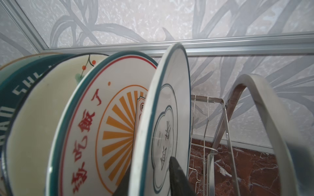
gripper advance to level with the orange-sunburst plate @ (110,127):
2.5 cm
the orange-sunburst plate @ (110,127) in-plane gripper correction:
Left: 4.1 cm, up: 1.5 cm
